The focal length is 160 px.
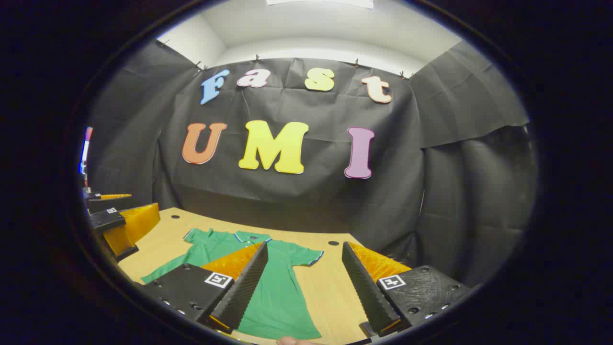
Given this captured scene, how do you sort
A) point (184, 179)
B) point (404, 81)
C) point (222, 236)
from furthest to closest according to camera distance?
point (404, 81) → point (184, 179) → point (222, 236)

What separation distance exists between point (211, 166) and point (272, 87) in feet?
2.24

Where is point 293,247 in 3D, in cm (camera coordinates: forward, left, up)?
(58.9, 6.4, -34.2)

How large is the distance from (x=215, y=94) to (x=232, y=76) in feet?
0.69

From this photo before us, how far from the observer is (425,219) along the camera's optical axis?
630mm

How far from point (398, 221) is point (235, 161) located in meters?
0.99

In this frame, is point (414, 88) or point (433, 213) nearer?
point (433, 213)

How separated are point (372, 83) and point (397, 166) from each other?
724 mm

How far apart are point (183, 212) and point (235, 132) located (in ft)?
2.16

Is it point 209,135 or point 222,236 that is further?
point 209,135

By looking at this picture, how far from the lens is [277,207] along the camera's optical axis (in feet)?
2.57

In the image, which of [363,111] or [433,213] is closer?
[433,213]

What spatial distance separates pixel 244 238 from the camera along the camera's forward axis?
58.3 centimetres

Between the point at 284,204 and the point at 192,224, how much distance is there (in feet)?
1.71

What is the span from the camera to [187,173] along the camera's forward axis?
2.375 ft

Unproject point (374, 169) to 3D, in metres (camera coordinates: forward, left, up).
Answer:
(0.786, -0.363, 0.047)

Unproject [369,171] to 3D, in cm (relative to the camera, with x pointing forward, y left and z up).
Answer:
(76.6, -32.5, 3.4)

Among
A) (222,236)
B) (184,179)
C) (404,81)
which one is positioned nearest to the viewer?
(222,236)

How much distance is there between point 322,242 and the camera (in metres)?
0.68

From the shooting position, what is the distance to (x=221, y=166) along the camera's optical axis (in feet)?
2.48

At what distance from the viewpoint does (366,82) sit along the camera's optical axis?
0.86 meters

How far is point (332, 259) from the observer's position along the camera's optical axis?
0.52m

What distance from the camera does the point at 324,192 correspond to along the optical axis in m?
0.79
